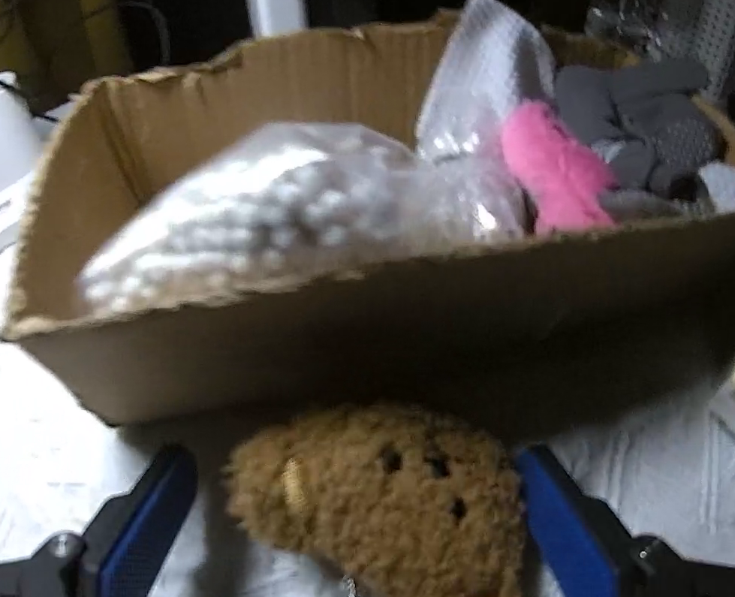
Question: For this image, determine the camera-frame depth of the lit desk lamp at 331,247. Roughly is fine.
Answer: not in frame

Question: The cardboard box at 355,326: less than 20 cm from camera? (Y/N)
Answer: Y

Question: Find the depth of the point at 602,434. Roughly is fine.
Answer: about 13 cm

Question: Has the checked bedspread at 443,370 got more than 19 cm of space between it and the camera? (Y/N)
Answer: no checked bedspread in this image

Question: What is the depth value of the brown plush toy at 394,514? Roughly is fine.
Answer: about 9 cm

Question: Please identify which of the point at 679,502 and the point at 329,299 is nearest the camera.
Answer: the point at 329,299

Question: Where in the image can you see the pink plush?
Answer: 558,168

